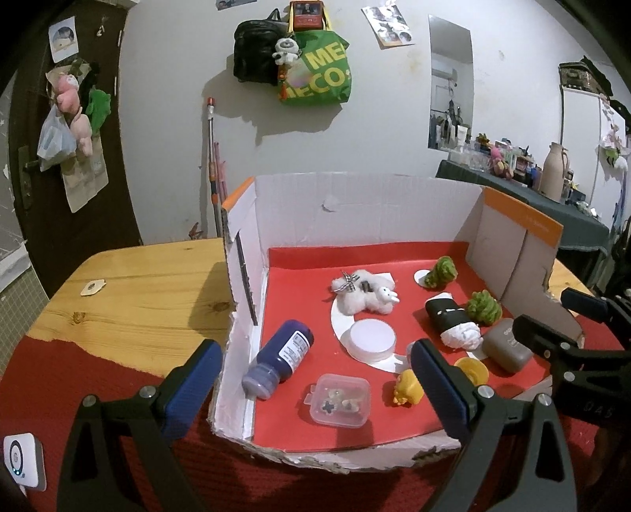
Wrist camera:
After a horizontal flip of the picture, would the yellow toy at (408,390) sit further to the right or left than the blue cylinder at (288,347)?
left

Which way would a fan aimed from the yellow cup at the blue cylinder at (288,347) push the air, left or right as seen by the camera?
left

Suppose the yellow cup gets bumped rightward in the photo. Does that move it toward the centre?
no

